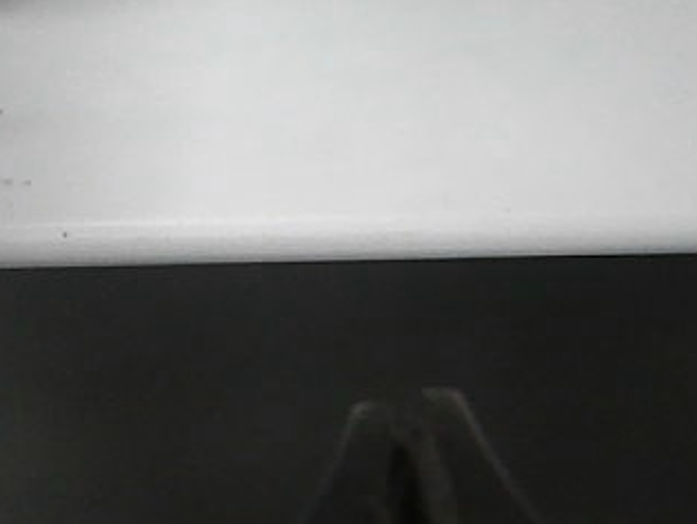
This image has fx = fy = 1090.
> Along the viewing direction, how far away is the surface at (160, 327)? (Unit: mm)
1029 millimetres
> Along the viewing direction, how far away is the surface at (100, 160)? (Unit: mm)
376 millimetres
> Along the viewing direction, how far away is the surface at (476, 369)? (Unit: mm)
1047 millimetres
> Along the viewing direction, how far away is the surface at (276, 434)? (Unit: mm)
1048 millimetres
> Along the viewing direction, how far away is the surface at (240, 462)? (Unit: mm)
1045 millimetres
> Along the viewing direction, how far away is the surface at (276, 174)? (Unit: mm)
371 millimetres
